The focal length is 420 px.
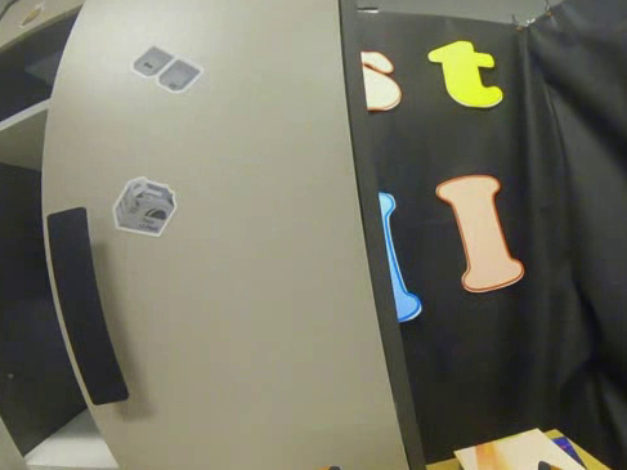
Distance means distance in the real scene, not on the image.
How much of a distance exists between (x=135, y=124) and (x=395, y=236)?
0.64 metres

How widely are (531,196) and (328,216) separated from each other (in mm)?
820

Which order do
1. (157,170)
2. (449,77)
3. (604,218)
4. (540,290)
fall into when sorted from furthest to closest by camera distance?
(449,77), (540,290), (604,218), (157,170)

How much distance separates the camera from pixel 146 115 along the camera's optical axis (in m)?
0.32

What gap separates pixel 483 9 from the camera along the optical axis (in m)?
1.14

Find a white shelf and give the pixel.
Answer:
[63,453]

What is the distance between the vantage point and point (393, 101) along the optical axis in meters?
0.96

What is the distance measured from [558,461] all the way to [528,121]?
0.96m

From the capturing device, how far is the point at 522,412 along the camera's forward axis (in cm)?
81.1

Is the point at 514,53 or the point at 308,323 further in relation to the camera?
the point at 514,53

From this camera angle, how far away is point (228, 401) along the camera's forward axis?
314mm

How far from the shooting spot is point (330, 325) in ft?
1.07

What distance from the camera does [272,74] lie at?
33.2 centimetres

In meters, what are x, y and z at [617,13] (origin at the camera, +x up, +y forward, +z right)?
(0.664, 0.664, 0.640)

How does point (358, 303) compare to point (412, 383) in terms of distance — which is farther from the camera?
point (412, 383)

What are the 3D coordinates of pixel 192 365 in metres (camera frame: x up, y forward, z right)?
(-0.112, 0.312, -0.104)

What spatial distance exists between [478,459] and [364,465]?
372mm

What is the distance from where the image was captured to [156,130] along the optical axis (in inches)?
12.62
